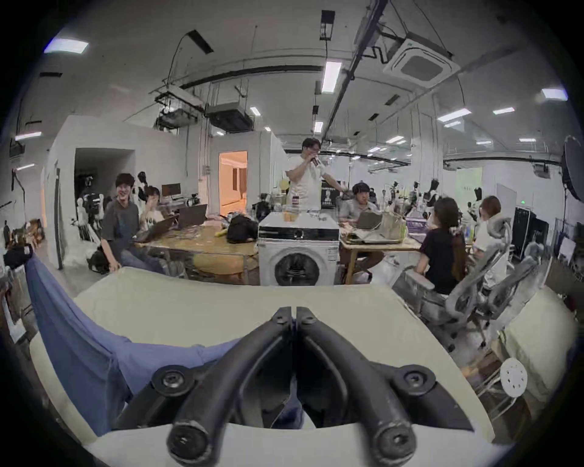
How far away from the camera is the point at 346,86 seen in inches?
114.29

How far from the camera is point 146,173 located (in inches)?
140.71

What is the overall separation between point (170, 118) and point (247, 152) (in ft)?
9.630

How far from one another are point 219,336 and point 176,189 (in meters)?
5.585

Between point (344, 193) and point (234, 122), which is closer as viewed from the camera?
point (344, 193)

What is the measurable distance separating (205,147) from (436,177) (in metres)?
8.220

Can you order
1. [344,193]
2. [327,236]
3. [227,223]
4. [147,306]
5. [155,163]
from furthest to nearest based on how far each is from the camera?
[155,163]
[344,193]
[227,223]
[327,236]
[147,306]

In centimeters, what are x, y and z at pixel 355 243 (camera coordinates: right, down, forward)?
(46.0, 7.1, 119.9)

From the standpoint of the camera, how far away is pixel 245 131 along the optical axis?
5.382 meters

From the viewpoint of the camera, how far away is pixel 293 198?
154.0 cm

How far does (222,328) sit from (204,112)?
6110 millimetres

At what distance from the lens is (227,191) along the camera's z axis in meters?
6.201

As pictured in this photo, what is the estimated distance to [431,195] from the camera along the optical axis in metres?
2.905

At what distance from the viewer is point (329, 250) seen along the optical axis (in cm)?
122.7

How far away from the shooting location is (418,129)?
14.081ft

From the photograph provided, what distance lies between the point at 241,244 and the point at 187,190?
5.521 m

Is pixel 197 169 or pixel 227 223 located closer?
pixel 227 223

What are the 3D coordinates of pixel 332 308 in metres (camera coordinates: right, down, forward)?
(0.202, 0.367, 0.788)

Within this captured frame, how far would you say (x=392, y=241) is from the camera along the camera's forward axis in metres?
1.186

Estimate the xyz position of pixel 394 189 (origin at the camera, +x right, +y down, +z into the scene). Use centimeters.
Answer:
(360.3, -155.0, 528.5)

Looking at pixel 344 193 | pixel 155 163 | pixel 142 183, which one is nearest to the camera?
pixel 344 193

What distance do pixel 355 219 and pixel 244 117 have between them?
15.812ft

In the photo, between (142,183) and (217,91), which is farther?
(217,91)
